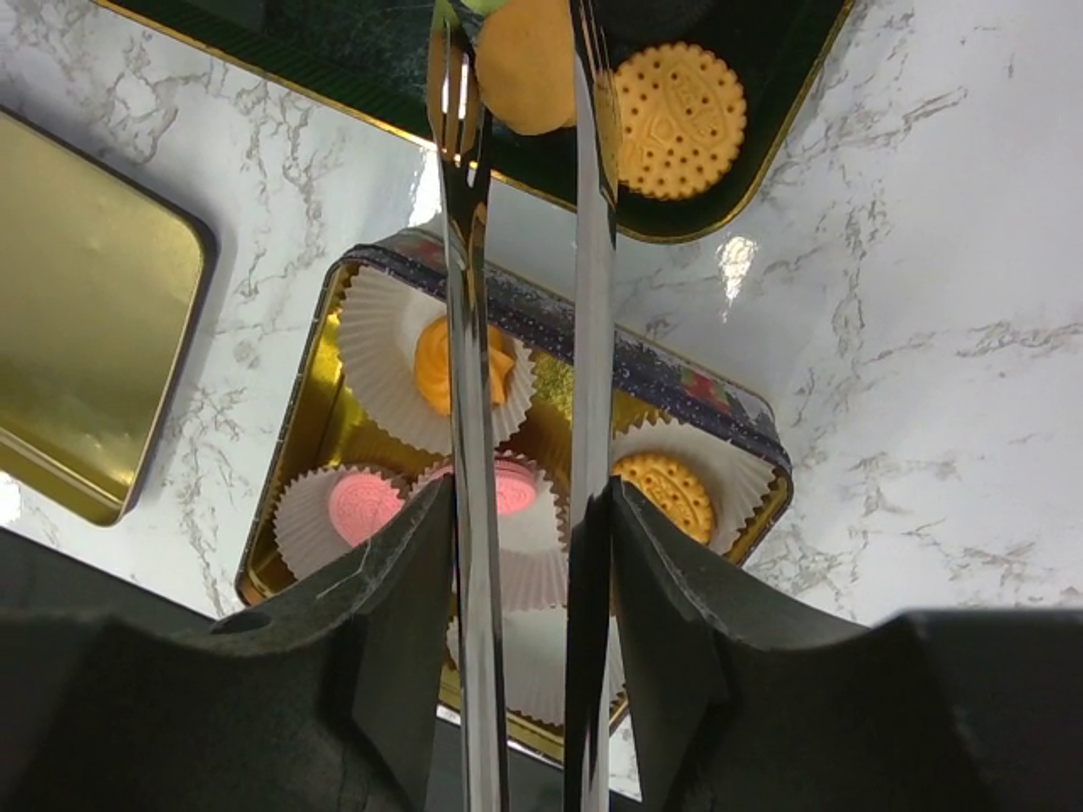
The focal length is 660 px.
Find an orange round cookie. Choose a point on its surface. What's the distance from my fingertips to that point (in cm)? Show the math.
Where the fingertips would meet: at (529, 500), depth ~ 14.9 cm
Orange round cookie: at (682, 100), depth ~ 20.9 cm
Forward = object depth - fingertip depth = 20.9 - 14.9 = 6.0 cm
Right of the fingertips ~ 4.8 cm
Down from the fingertips ~ -11.8 cm
Distance = sqrt(forward**2 + right**2 + down**2) = sqrt(6.0**2 + 4.8**2 + (-11.8)**2) = 14.1 cm
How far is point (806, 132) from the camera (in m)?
0.220
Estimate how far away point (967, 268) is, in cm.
22.7
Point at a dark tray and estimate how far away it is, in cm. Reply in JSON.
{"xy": [351, 54], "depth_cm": 23.4}
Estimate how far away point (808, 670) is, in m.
0.043
